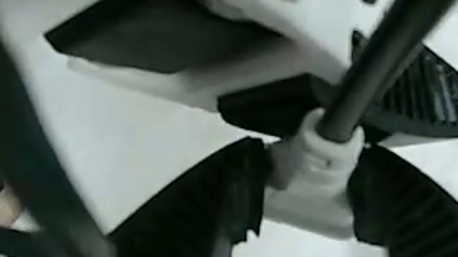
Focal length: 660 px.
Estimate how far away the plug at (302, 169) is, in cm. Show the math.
Actual size ≈ 1.6 cm
Endpoints: (274, 166), (350, 176)
Apparent size = √((350 - 274)² + (176 - 166)²) = 77 px
Depth = focal length × actual size / apparent size = 660 × 1.6 / 77 = 13.7 cm
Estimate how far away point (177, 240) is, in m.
0.10
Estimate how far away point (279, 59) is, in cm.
12.1
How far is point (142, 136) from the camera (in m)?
0.26
